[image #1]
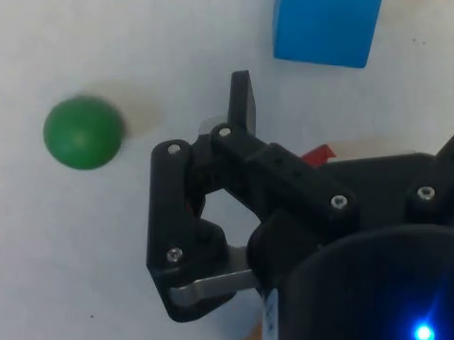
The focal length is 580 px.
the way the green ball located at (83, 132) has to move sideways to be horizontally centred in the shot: right.
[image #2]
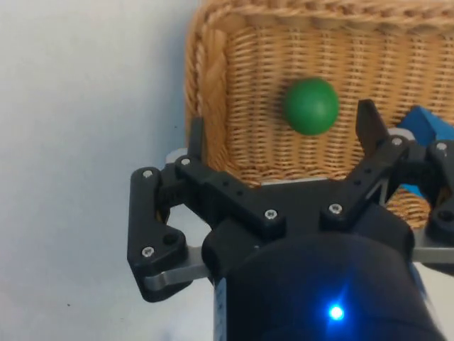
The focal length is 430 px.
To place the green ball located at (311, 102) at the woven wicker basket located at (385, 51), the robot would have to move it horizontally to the right in the image.
